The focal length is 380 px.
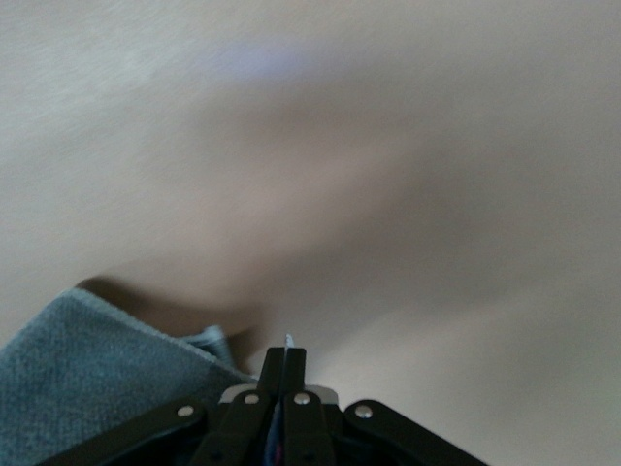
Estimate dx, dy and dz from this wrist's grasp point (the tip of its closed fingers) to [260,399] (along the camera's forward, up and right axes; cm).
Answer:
(-4.6, 0.8, -0.6)

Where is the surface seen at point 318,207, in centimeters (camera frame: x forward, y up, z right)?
(17.8, 1.3, 0.3)

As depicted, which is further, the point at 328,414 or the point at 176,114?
the point at 176,114

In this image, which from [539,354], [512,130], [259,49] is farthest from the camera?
[539,354]

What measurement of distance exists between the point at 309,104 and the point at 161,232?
0.290ft

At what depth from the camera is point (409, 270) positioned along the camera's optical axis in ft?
0.64

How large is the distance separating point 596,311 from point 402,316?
0.397 ft

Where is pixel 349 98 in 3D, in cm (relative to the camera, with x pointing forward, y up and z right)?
(16.3, 5.9, 1.6)

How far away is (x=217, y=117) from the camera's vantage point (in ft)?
0.52

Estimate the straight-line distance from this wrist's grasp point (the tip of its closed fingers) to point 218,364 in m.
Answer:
0.04

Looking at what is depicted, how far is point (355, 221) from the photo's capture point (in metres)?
0.18

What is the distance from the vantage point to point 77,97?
150 millimetres

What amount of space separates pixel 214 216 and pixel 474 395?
0.631 ft

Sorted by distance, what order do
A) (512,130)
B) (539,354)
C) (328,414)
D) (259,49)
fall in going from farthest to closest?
(539,354) > (512,130) > (259,49) > (328,414)

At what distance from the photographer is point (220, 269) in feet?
0.60

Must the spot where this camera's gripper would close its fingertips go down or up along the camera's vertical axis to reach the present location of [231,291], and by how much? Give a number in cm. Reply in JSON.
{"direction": "up", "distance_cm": 3.1}

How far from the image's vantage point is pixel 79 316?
172 mm

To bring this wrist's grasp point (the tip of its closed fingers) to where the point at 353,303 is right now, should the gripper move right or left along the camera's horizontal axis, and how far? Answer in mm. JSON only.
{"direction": "right", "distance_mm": 32}

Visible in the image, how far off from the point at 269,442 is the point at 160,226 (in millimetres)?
105

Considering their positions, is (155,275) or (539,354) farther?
(539,354)

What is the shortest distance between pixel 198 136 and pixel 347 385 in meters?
0.16

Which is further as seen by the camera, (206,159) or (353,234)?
(353,234)

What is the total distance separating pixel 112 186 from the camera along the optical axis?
0.16 metres

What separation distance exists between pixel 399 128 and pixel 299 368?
112mm

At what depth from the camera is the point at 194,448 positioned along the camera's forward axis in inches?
4.15

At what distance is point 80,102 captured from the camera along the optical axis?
0.493 feet

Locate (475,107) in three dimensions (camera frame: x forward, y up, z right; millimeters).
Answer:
(171, 58, 75)
